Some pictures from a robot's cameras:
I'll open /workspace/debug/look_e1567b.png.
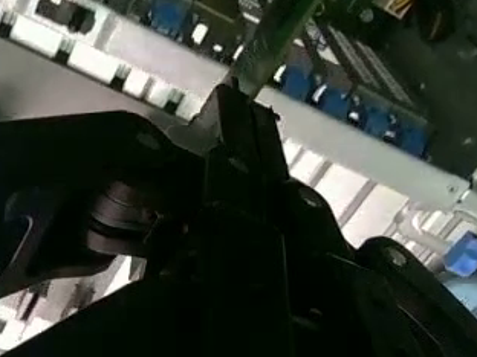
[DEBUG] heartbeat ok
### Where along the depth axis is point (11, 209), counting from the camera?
8.5 cm

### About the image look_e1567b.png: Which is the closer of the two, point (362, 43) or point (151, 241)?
point (151, 241)

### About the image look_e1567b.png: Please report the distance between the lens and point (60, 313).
49.6 cm

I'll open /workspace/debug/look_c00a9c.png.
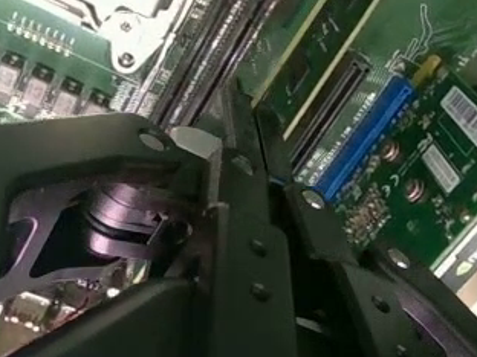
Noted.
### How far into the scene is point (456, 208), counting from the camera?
16.0 cm

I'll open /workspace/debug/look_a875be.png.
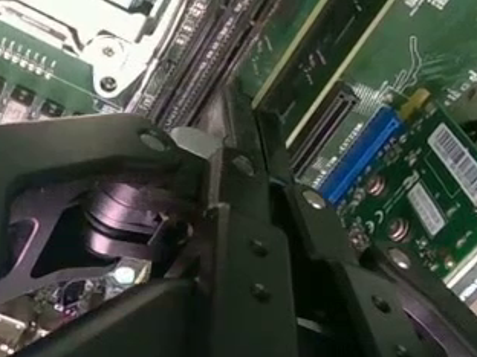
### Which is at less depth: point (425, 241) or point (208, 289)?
point (208, 289)

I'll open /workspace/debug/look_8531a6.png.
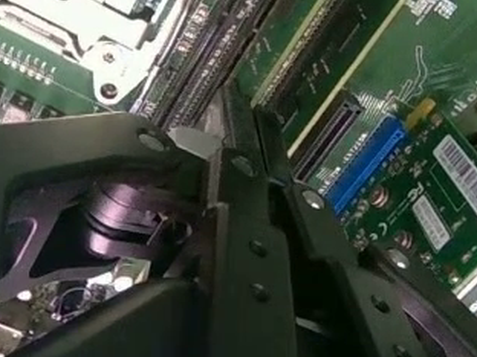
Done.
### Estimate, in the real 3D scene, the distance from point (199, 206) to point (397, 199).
8.4 cm

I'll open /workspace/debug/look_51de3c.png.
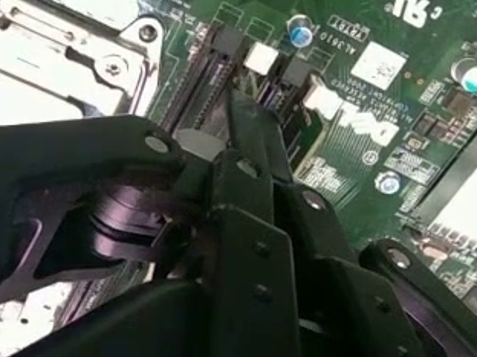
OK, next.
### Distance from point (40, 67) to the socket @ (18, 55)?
0.7 cm

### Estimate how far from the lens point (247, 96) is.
16.6 cm

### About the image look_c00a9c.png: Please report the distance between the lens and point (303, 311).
10.6 cm

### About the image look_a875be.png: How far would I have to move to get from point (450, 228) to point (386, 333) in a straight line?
7.4 cm

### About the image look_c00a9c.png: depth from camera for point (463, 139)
16.7 cm

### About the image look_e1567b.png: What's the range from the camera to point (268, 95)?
22.5 cm

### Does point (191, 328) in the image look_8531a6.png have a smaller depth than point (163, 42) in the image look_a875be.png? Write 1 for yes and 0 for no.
1

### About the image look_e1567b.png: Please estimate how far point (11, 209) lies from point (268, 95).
15.0 cm

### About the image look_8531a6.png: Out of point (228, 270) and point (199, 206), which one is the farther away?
point (199, 206)

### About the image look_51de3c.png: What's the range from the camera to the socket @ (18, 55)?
16.9 cm

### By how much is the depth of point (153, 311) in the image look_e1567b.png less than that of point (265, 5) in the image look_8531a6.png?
9.7 cm

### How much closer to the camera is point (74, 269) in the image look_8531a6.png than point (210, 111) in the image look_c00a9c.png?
10.3 cm

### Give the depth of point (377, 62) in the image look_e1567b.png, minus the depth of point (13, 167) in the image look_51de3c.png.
24.7 cm

